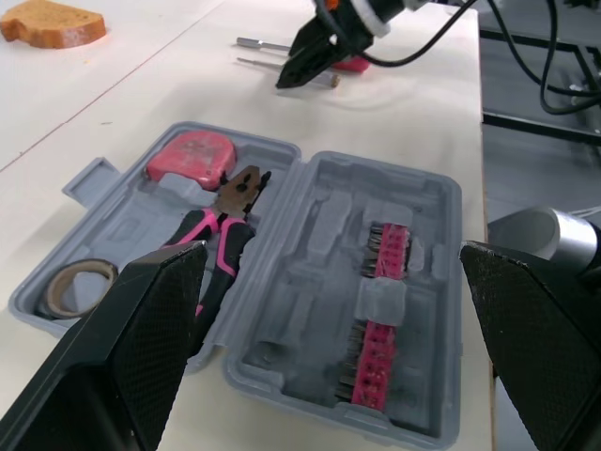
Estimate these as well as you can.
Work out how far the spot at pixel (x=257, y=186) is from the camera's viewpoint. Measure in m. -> Maybe 0.279 m.
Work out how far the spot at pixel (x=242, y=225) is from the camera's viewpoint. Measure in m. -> Maybe 0.251 m.
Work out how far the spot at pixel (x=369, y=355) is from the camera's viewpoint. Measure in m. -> Maybe 0.194 m.
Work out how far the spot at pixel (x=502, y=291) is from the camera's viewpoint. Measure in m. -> Maybe 0.082 m.
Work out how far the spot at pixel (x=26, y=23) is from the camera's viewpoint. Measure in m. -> Maybe 0.435 m.
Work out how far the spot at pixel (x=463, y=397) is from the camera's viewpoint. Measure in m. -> Maybe 0.194 m.
